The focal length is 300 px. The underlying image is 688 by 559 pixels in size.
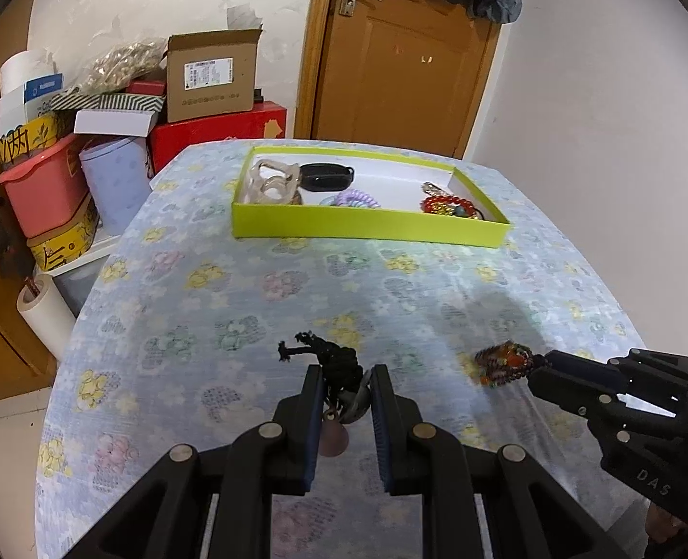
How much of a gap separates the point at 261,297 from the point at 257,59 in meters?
0.92

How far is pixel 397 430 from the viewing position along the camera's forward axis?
0.08 metres

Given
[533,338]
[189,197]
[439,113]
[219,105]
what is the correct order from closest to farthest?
[533,338] < [189,197] < [219,105] < [439,113]

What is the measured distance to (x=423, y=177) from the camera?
1.273ft

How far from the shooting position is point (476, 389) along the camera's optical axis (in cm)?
16.9

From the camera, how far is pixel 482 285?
24.6cm

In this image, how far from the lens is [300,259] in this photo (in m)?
0.23

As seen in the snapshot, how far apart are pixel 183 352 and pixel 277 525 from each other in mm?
113

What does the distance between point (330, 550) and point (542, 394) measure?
0.14m

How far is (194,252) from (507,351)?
0.24 metres

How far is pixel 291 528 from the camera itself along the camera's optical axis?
9.9 centimetres

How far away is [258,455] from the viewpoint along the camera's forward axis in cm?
6.5

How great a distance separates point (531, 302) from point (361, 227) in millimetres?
177

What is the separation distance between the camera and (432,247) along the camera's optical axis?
0.28 meters

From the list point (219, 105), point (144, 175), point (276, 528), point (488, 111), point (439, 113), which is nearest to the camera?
point (276, 528)

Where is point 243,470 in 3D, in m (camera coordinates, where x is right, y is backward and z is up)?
(-0.025, -0.059, -0.047)

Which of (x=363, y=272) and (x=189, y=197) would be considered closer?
(x=363, y=272)

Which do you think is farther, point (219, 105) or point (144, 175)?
point (219, 105)

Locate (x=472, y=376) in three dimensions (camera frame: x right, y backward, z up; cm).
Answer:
(8.5, -17.5, -6.3)

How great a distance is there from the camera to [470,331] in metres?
0.20

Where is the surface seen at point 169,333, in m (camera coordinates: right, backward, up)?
(-0.113, -0.166, -0.034)

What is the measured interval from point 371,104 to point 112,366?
1.14 meters

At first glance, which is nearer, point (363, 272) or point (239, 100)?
point (363, 272)
